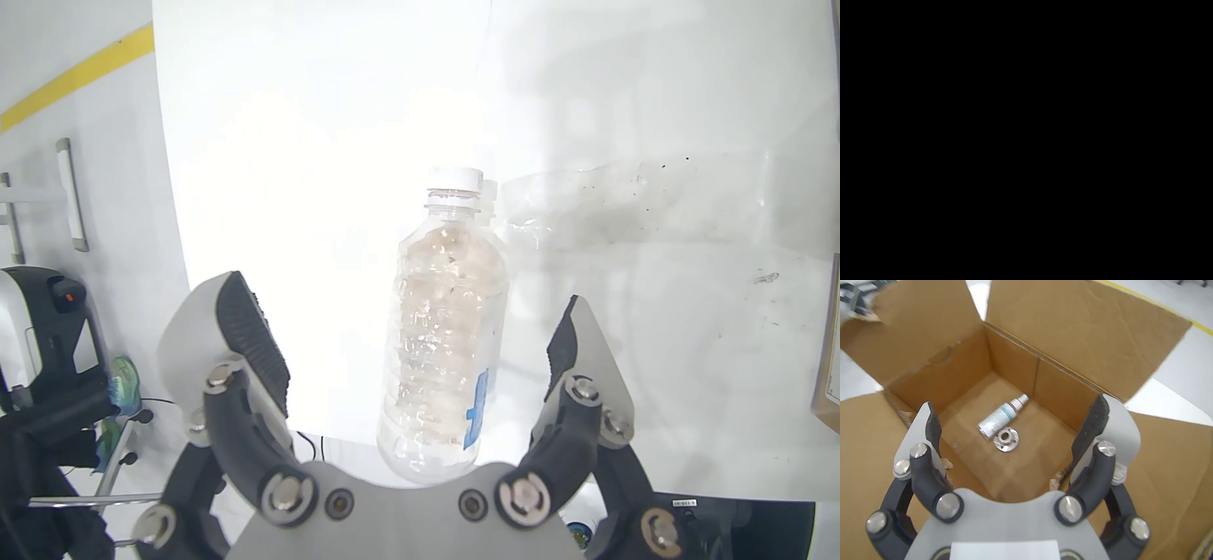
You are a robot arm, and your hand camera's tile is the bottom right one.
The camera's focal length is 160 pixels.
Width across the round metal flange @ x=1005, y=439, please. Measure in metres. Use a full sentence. The round metal flange @ x=1005, y=439 is roughly 0.055 m across.
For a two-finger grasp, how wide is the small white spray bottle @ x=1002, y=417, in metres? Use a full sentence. The width of the small white spray bottle @ x=1002, y=417 is 0.041 m.
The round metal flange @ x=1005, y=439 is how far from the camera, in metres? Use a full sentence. The camera is separated from the round metal flange @ x=1005, y=439 by 0.361 m.
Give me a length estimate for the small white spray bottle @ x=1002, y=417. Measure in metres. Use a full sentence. Tip to tip, the small white spray bottle @ x=1002, y=417 measures about 0.137 m.
